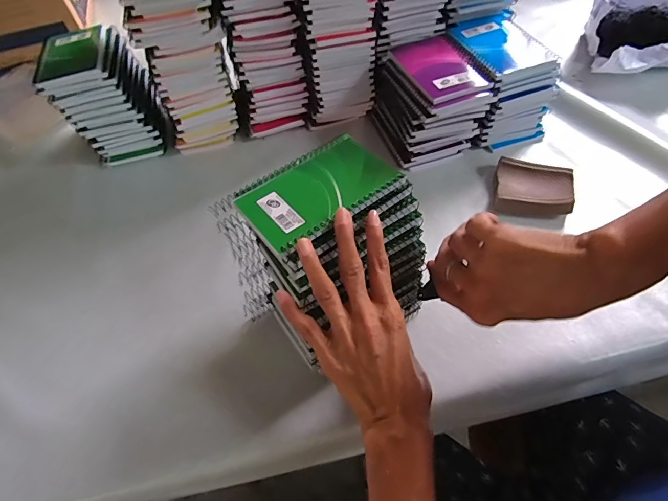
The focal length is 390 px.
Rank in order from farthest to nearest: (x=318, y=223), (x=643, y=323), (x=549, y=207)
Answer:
(x=549, y=207)
(x=643, y=323)
(x=318, y=223)

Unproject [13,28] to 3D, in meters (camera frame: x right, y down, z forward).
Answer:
(-0.630, -0.435, 0.773)

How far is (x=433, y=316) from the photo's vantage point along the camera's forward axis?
1.361 feet

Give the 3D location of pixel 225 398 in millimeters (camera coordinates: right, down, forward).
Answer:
(-104, 142, 377)

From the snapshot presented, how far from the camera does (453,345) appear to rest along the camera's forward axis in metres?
0.39

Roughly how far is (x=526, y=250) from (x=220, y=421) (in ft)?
0.98

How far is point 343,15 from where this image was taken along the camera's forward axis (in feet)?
1.65

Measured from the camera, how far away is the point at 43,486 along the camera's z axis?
34.9cm

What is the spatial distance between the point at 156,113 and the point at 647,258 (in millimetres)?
656

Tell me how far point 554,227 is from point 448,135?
17.2cm

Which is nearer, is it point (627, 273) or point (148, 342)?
point (627, 273)

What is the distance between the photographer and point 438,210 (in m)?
0.50

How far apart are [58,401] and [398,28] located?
60.9cm

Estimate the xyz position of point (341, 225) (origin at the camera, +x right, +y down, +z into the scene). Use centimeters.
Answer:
(0.6, -1.9, 30.5)

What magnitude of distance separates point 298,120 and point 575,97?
0.41 meters

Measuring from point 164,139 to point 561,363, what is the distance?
0.60 m

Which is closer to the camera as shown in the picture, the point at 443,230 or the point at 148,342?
the point at 148,342

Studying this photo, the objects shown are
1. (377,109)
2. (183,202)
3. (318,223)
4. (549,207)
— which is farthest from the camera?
(377,109)

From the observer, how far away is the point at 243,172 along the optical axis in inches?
22.84

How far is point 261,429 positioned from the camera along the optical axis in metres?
0.36

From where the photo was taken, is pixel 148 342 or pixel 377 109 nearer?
pixel 148 342

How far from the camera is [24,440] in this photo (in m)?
0.38

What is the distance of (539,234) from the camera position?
26.7 centimetres
